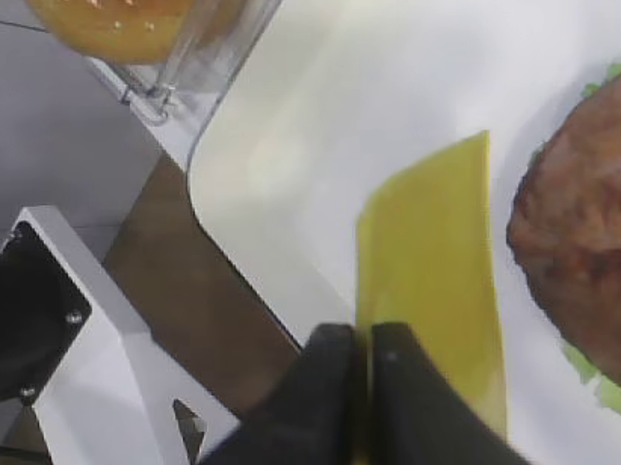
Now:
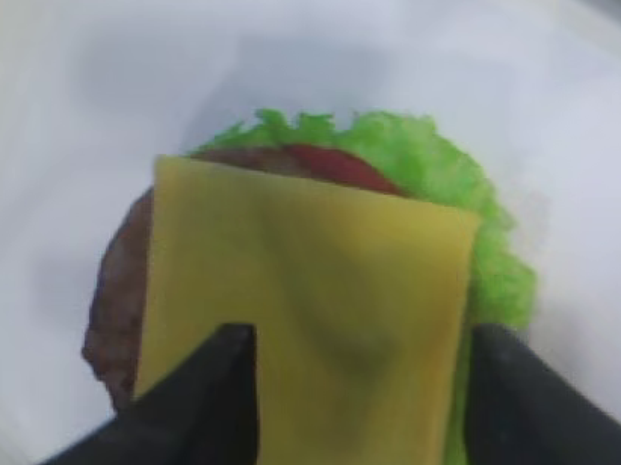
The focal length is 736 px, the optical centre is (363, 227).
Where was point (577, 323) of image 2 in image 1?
out of view
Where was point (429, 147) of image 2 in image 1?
out of view
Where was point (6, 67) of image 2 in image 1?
out of view
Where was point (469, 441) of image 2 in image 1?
on the gripper
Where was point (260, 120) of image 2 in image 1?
out of view
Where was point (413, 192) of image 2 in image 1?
out of view
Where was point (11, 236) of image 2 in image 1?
[393, 137]
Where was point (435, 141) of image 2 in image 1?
out of view
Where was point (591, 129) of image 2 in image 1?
out of view
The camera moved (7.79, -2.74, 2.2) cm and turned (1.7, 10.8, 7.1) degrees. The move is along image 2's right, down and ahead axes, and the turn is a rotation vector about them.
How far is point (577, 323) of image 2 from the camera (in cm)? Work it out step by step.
Match in image 1: out of view, so can't triangulate
Depth by eye ≈ 19.5 cm
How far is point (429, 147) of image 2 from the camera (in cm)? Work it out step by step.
Match in image 1: out of view, so can't triangulate
Depth by eye ≈ 18.3 cm
